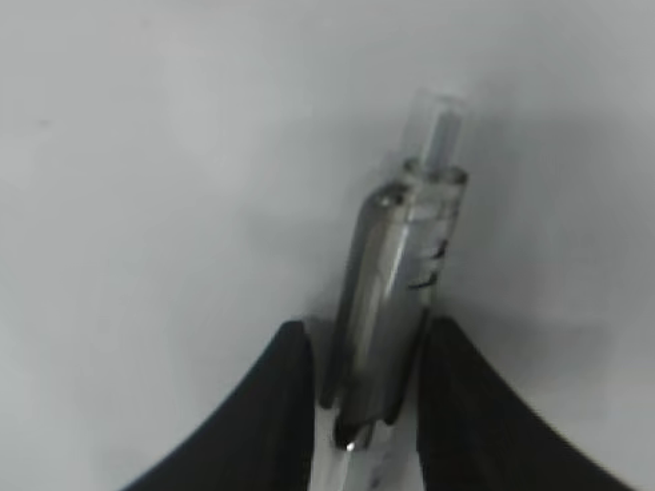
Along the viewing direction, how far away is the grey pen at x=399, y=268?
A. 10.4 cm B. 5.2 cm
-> A
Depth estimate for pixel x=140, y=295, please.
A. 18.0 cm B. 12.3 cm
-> B
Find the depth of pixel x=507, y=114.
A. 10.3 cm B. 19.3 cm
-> A
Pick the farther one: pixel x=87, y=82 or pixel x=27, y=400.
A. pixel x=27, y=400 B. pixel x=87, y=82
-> A
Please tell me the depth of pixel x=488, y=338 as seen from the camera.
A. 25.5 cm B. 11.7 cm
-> B
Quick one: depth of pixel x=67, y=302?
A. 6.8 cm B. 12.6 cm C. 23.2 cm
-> B
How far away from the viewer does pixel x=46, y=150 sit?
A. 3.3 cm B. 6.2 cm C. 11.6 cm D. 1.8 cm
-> C
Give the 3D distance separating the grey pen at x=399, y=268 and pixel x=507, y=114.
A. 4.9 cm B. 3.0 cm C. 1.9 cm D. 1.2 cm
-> B
